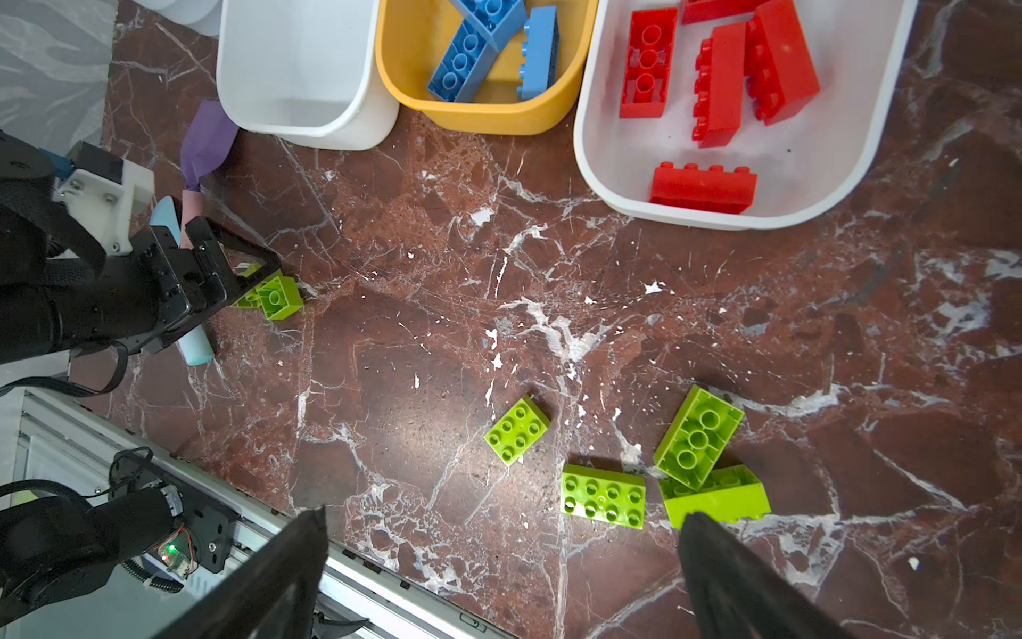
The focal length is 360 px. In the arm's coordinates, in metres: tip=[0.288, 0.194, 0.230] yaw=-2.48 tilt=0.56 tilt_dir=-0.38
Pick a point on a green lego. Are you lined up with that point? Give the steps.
Green lego: at (601, 496)
Spot straight below the gripper: (573, 387)
Error right in the picture ≈ 0.024 m
Error up in the picture ≈ -0.075 m
Picture right, in the arm's axes = (cos(yaw), sin(yaw)) = (cos(-2.48), sin(-2.48)) = (-0.789, -0.614)
Picture up, in the arm's axes = (-sin(yaw), cos(yaw)) = (0.614, -0.789)
Move = error right * picture right + error up * picture up = 0.024 * (-0.789, -0.614) + (-0.075) * (0.614, -0.789) = (-0.065, 0.044) m
New position = tip + move = (0.288, 0.194) + (-0.065, 0.044) = (0.223, 0.238) m
Distance to move = sqrt((-0.065)^2 + 0.044^2) = 0.078 m
Lined up (within 0.02 m)? 0.078 >= 0.02, so no
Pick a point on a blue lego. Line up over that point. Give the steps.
Blue lego: at (537, 72)
Spot straight below the gripper: (573, 387)
Error right in the picture ≈ -0.021 m
Error up in the picture ≈ 0.230 m
Picture right, in the arm's axes = (cos(yaw), sin(yaw)) = (cos(-2.48), sin(-2.48)) = (-0.789, -0.614)
Picture up, in the arm's axes = (-sin(yaw), cos(yaw)) = (0.614, -0.789)
Move = error right * picture right + error up * picture up = -0.021 * (-0.789, -0.614) + 0.230 * (0.614, -0.789) = (0.158, -0.169) m
New position = tip + move = (0.288, 0.194) + (0.158, -0.169) = (0.446, 0.025) m
Distance to move = sqrt(0.158^2 + (-0.169)^2) = 0.231 m
Already lined up (within 0.02 m)? 0.231 >= 0.02, so no
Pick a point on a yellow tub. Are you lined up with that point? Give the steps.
Yellow tub: at (417, 25)
Spot straight below the gripper: (573, 387)
Error right in the picture ≈ -0.125 m
Error up in the picture ≈ 0.292 m
Picture right, in the arm's axes = (cos(yaw), sin(yaw)) = (cos(-2.48), sin(-2.48)) = (-0.789, -0.614)
Picture up, in the arm's axes = (-sin(yaw), cos(yaw)) = (0.614, -0.789)
Move = error right * picture right + error up * picture up = -0.125 * (-0.789, -0.614) + 0.292 * (0.614, -0.789) = (0.278, -0.154) m
New position = tip + move = (0.288, 0.194) + (0.278, -0.154) = (0.566, 0.040) m
Distance to move = sqrt(0.278^2 + (-0.154)^2) = 0.318 m
Lined up (within 0.02 m)? 0.318 >= 0.02, so no
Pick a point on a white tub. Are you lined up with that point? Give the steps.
White tub: at (299, 85)
Spot straight below the gripper: (573, 387)
Error right in the picture ≈ -0.276 m
Error up in the picture ≈ 0.285 m
Picture right, in the arm's axes = (cos(yaw), sin(yaw)) = (cos(-2.48), sin(-2.48)) = (-0.789, -0.614)
Picture up, in the arm's axes = (-sin(yaw), cos(yaw)) = (0.614, -0.789)
Move = error right * picture right + error up * picture up = -0.276 * (-0.789, -0.614) + 0.285 * (0.614, -0.789) = (0.393, -0.055) m
New position = tip + move = (0.288, 0.194) + (0.393, -0.055) = (0.681, 0.139) m
Distance to move = sqrt(0.393^2 + (-0.055)^2) = 0.397 m
Lined up (within 0.02 m)? 0.397 >= 0.02, so no
